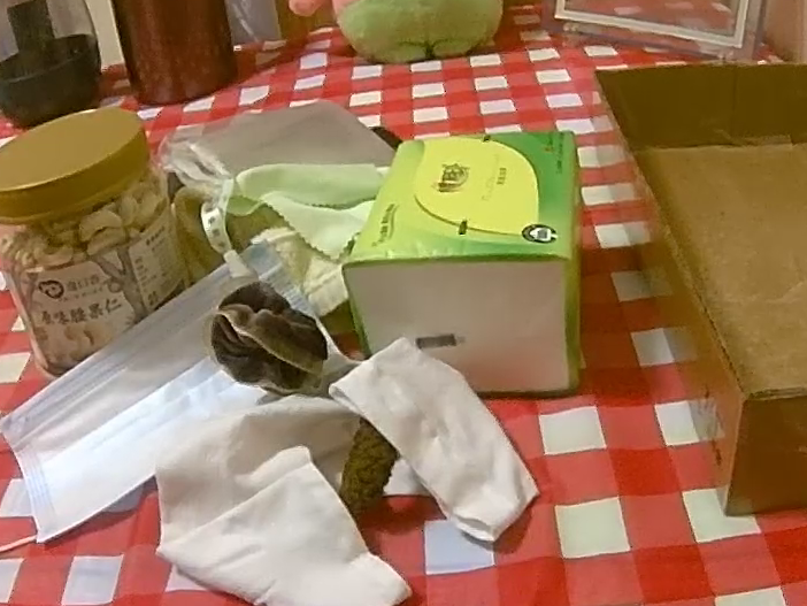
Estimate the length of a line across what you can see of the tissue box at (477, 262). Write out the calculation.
True size ≈ 9.9 cm
Edges: (346, 262), (577, 262)
Size in the image = 577 - 346 = 231 px
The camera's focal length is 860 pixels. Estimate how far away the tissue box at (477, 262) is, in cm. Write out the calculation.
Depth = focal length × true size / size in the image = 860 × 9.9 / 231 = 36.9 cm
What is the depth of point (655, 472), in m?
0.36
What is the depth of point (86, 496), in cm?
39.1
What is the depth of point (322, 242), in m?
0.43
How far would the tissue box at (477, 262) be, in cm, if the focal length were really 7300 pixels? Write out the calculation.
Depth = focal length × true size / size in the image = 7300 × 9.9 / 231 = 312.9 cm
